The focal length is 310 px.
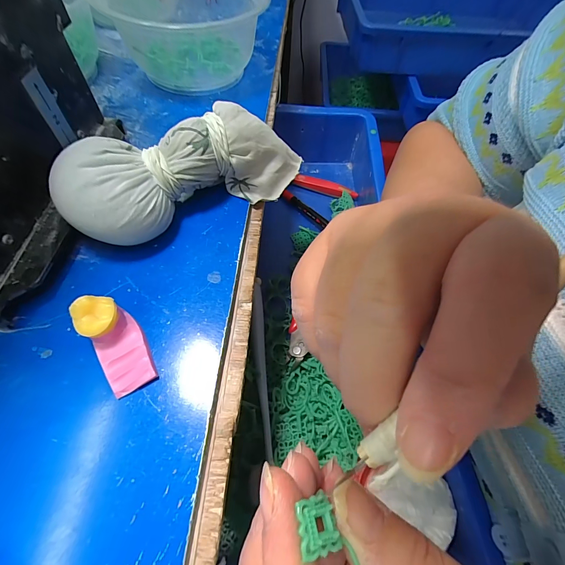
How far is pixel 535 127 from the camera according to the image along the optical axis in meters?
0.164

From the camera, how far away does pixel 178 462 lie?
0.455ft

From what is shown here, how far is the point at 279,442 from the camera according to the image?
0.244 metres

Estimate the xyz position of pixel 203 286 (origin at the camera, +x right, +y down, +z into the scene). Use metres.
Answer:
(-0.045, 0.002, 0.179)

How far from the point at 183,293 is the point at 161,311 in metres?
0.015

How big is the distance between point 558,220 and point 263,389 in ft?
0.721

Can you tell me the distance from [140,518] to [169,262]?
0.119m

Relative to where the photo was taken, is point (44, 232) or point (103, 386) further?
point (44, 232)

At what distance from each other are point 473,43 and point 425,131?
0.401 m

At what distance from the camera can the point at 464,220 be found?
82 millimetres

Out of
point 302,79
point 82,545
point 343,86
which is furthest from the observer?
point 302,79

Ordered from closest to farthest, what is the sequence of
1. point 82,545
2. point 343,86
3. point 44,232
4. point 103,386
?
1. point 82,545
2. point 103,386
3. point 44,232
4. point 343,86

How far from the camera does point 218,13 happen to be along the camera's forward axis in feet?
0.941

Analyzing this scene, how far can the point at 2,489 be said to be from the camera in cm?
13.2

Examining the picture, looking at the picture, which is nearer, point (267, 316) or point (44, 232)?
point (44, 232)

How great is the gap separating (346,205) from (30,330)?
1.035 ft

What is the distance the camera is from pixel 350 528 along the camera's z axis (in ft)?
0.267

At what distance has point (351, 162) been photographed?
1.356 ft

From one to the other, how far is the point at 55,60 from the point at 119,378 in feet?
0.589

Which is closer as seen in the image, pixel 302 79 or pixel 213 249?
pixel 213 249

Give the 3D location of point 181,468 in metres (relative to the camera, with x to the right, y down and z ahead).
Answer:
(-0.043, 0.078, 0.137)

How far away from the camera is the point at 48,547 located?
12.3 centimetres

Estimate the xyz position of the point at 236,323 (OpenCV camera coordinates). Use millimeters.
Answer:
(-25, 22, 174)
